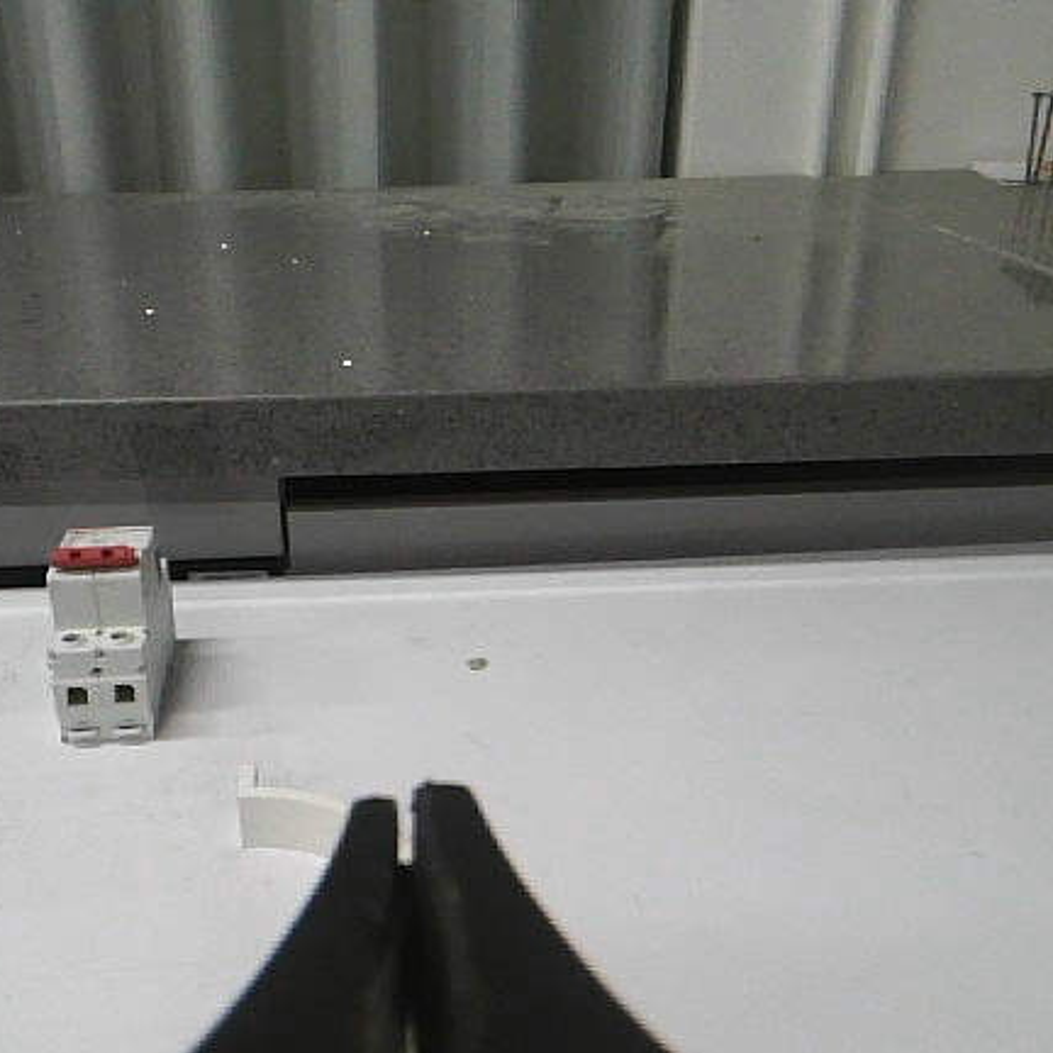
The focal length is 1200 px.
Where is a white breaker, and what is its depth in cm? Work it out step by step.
Pixel: (110, 598)
Opposite edges: (108, 527), (114, 739)
Apparent size = √((114 − 108)² + (739 − 527)²) = 212 px
Real size ≈ 8.3 cm
Distance = focal length × real size ÷ apparent size = 1200 × 8.3 ÷ 212 = 47.0 cm
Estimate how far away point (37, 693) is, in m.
0.500
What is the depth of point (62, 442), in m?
0.543
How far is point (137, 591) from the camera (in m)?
0.458
